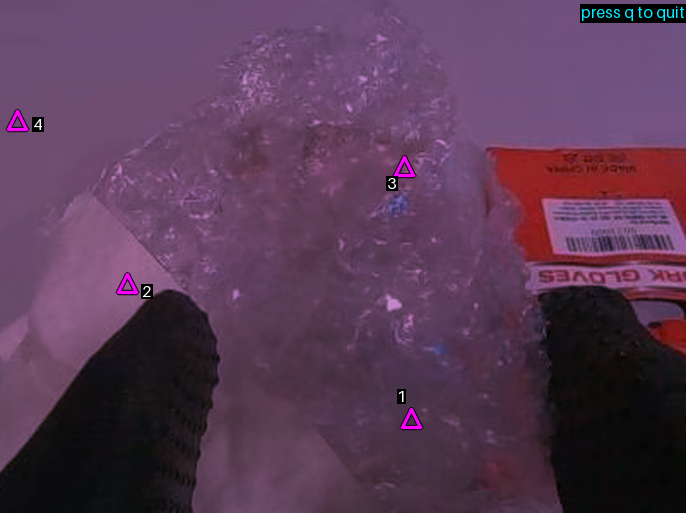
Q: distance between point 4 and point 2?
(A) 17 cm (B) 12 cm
(B) 12 cm
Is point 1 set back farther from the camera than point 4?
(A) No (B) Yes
(A) No
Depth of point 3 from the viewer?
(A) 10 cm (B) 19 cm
(A) 10 cm
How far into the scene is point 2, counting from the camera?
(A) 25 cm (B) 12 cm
(B) 12 cm
